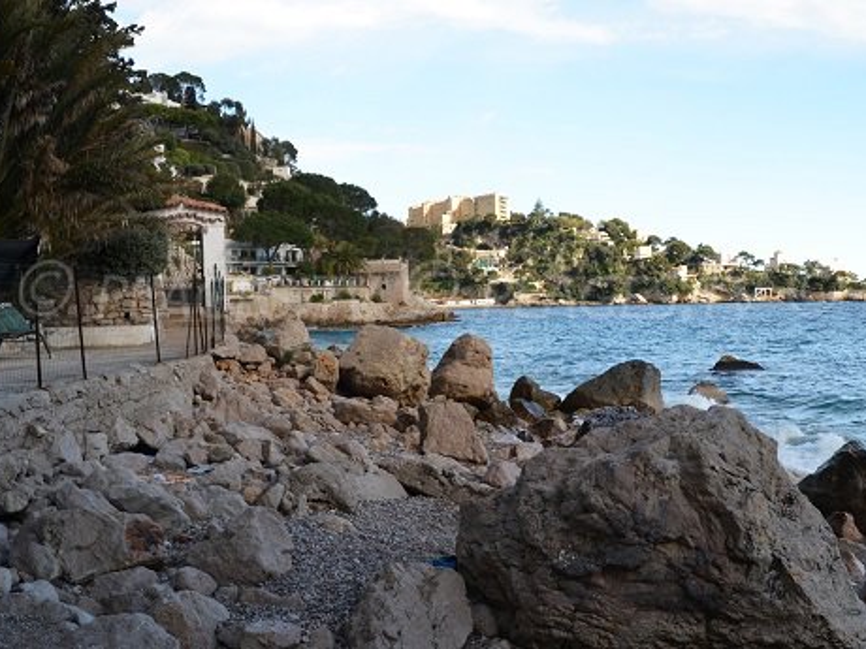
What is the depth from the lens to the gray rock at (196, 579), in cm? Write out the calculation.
Opposite edges: (170, 575), (217, 586)
True size parallel to the image plane ~ 28.4 cm
Size in the image = sqrt((217 - 170)**2 + (586 - 575)**2) = 48 px
Focal length ~ 1040 px
Distance from the camera = focal length * true size / size in the image = 1040 * 28.4 / 48 = 615.3 cm
